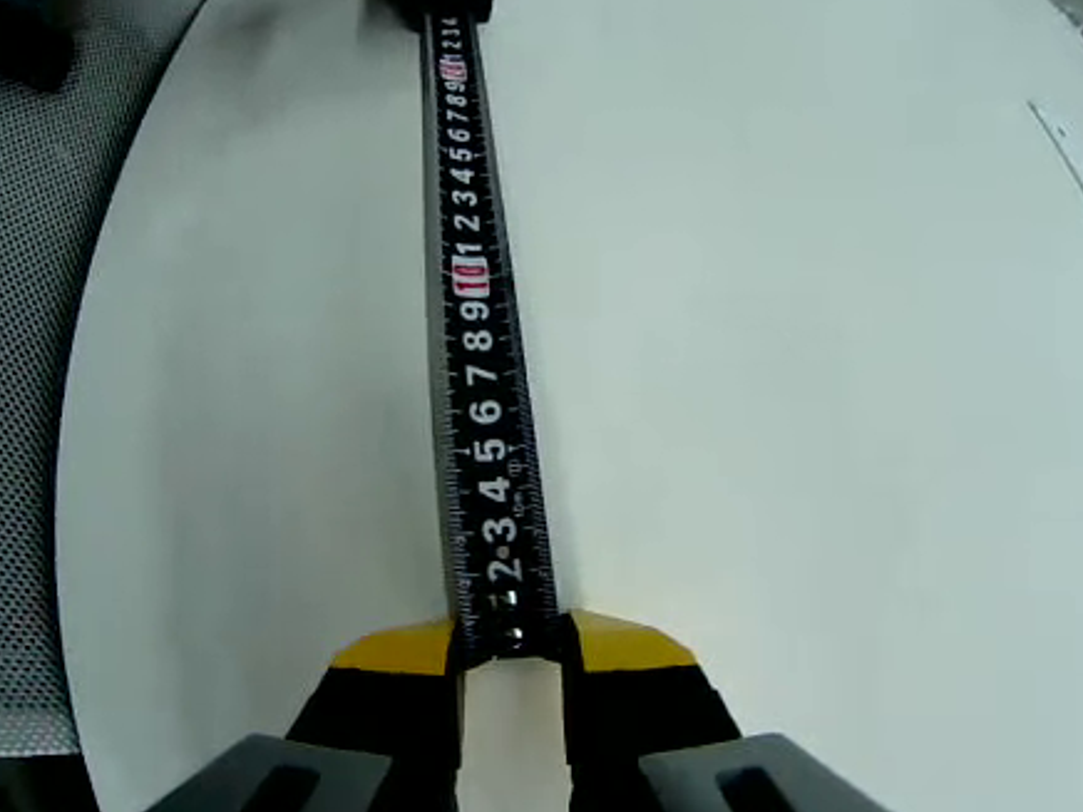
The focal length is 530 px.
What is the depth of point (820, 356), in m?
0.14
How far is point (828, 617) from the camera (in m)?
0.12
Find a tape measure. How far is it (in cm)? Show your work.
Position in the image: (488, 458)
Edge pixels: (434, 343), (520, 332)
Apparent size = sqrt((520 - 434)**2 + (343 - 332)**2) = 87 px
True size ~ 2.3 cm
Depth = focal length * true size / apparent size = 530 * 2.3 / 87 = 14.0 cm
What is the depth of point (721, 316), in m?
0.15
